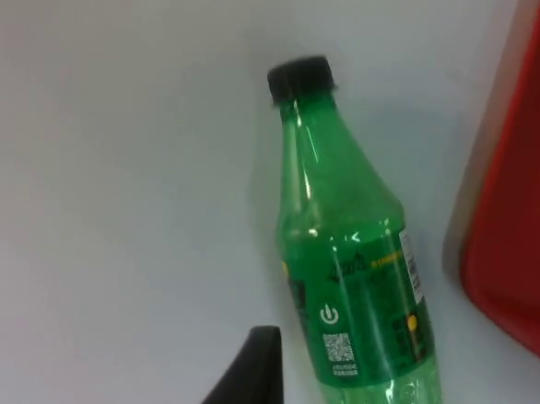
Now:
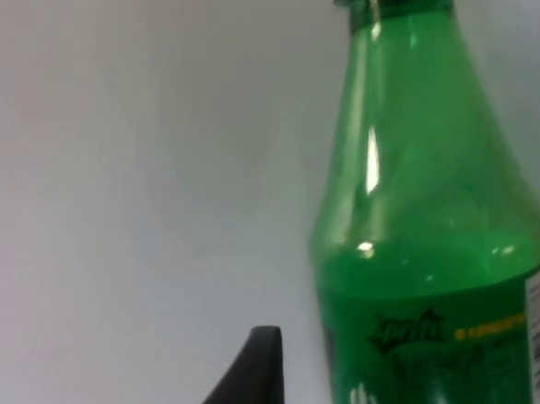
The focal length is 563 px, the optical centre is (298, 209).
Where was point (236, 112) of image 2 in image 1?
[203, 172]
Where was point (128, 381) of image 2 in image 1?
[147, 365]
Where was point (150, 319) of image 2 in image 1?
[159, 318]
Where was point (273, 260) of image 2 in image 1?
[237, 264]
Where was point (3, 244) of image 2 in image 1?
[47, 281]
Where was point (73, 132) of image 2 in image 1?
[94, 197]
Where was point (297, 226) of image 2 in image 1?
[250, 240]
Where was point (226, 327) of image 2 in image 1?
[211, 314]
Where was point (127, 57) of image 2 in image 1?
[128, 144]
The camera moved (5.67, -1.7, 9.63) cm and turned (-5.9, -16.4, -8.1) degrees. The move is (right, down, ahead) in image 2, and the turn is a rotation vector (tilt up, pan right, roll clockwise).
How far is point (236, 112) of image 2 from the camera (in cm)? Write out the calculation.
Match in image 1: (203, 172)
Lens distortion: small
Without the rotation = (203, 172) rotated by (5.9, 16.4, 8.1) degrees = (375, 112)
Disparity in x = 375 - 236 = 139 px
Pixels from centre = 375 - 298 = 77 px
Depth = (focal length * move right - pixels from centre * move ahead) / disparity = (563 * 5.67 - 77 * 9.63) / 139 = (3192.21 - 741.51) / 139 = 2450.7 / 139 = 17.6 cm
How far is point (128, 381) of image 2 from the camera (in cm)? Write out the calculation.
Match in image 1: (147, 365)
Lens distortion: small
Without the rotation = (147, 365) rotated by (5.9, 16.4, 8.1) degrees = (297, 289)
Disparity in x = 297 - 128 = 169 px
Pixels from centre = 297 - 298 = -1 px
Depth = (focal length * move right - pixels from centre * move ahead) / disparity = (563 * 5.67 - (-1) * 9.63) / 169 = (3192.21 - (-9.63)) / 169 = 3201.84 / 169 = 18.9 cm
